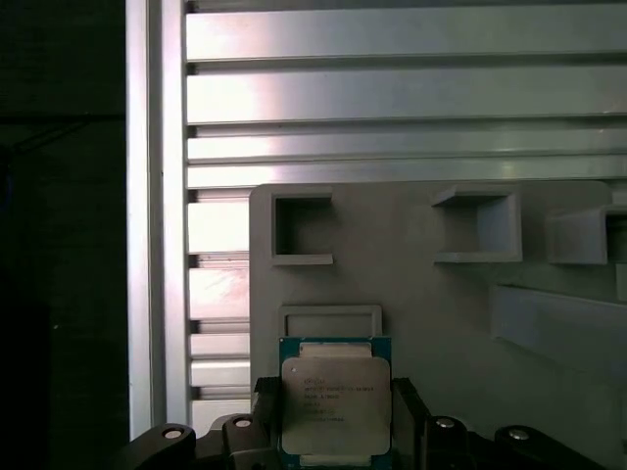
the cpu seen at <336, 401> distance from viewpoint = 15.0 centimeters
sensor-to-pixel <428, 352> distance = 22.7 centimeters
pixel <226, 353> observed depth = 23.5 centimeters
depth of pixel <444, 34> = 24.1 centimeters
